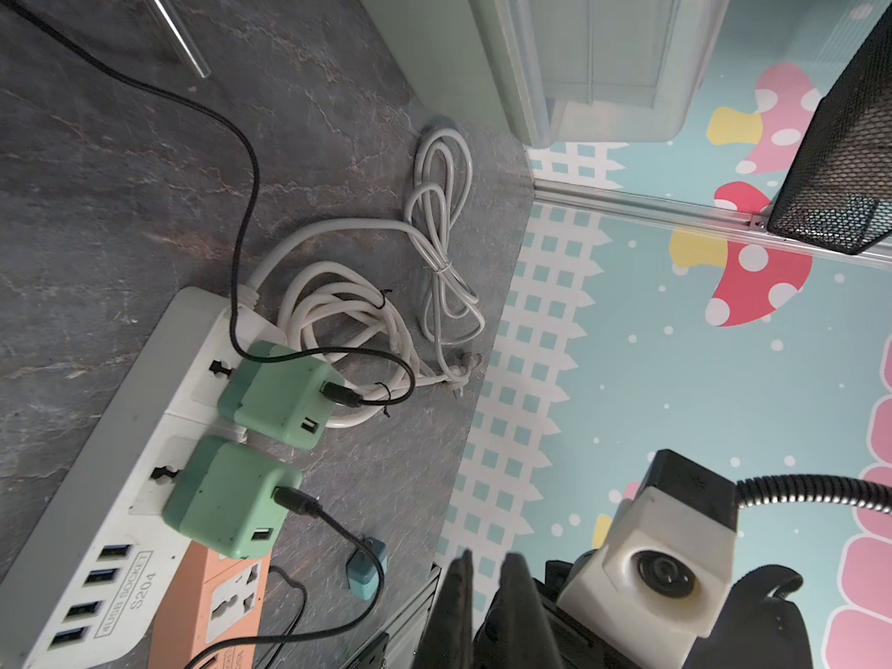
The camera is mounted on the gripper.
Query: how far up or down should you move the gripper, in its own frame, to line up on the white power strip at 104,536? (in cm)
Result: down: 4.9
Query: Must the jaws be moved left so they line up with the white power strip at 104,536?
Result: Yes
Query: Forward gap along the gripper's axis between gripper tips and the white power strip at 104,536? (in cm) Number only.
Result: 5.4
